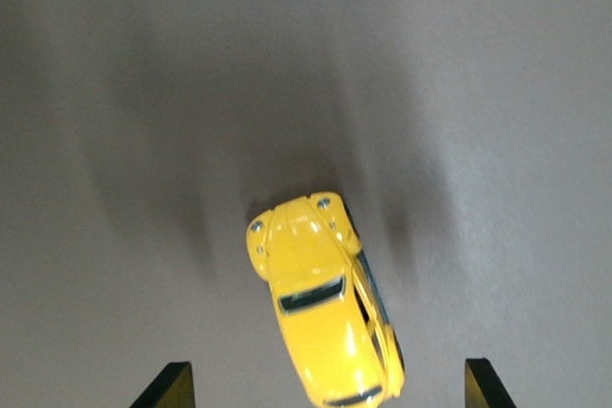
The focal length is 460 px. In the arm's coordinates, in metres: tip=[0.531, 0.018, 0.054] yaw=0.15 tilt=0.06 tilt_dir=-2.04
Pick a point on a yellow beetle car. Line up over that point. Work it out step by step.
Yellow beetle car: pixel (304, 243)
Spot straight below the gripper: (335, 339)
Offset right in the picture ≈ -0.012 m
Offset up in the picture ≈ 0.038 m
Picture right, in the arm's axes = (cos(yaw), sin(yaw)) = (cos(0.15), sin(0.15)) = (0.989, 0.149)
Picture up, in the arm's axes = (-sin(yaw), cos(yaw)) = (-0.149, 0.989)
Move = offset right * picture right + offset up * picture up = -0.012 * (0.989, 0.149) + 0.038 * (-0.149, 0.989) = (-0.018, 0.036) m
New position = tip + move = (0.531, 0.018) + (-0.018, 0.036) = (0.513, 0.054) m
Distance to move = sqrt((-0.018)^2 + 0.036^2) = 0.040 m
Lined up before moving (within 0.02 m)? 0.040 >= 0.02, so no
